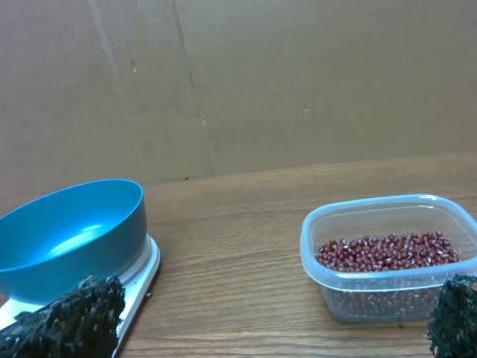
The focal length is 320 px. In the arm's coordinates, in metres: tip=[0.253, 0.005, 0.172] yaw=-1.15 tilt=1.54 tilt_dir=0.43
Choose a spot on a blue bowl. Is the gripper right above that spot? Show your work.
Blue bowl: at (72, 237)
Where the gripper would land: below the image
Gap right in the image ≈ -0.290 m
Gap up in the image ≈ 0.259 m
Image right, in the arm's axes = (cos(yaw), sin(yaw)) = (cos(-1.15), sin(-1.15)) = (0.408, -0.913)
Image up, in the arm's axes = (-sin(yaw), cos(yaw)) = (0.913, 0.408)
Move = gap right * image right + gap up * image up = -0.290 * (0.408, -0.913) + 0.259 * (0.913, 0.408) = (0.118, 0.370) m
Target = tip + move = (0.253, 0.005) + (0.118, 0.370) = (0.371, 0.375) m
Length of the move = sqrt(0.118^2 + 0.370^2) = 0.388 m
Lined up (within 0.02 m)? 0.388 >= 0.02, so no
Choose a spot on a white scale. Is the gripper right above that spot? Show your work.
White scale: at (136, 277)
Where the gripper would land: below the image
Gap right in the image ≈ -0.187 m
Gap up in the image ≈ 0.201 m
Image right, in the arm's axes = (cos(yaw), sin(yaw)) = (cos(-1.15), sin(-1.15)) = (0.408, -0.913)
Image up, in the arm's axes = (-sin(yaw), cos(yaw)) = (0.913, 0.408)
Move = gap right * image right + gap up * image up = -0.187 * (0.408, -0.913) + 0.201 * (0.913, 0.408) = (0.107, 0.253) m
Target = tip + move = (0.253, 0.005) + (0.107, 0.253) = (0.360, 0.258) m
Length of the move = sqrt(0.107^2 + 0.253^2) = 0.275 m
Lined up (within 0.02 m)? 0.275 >= 0.02, so no
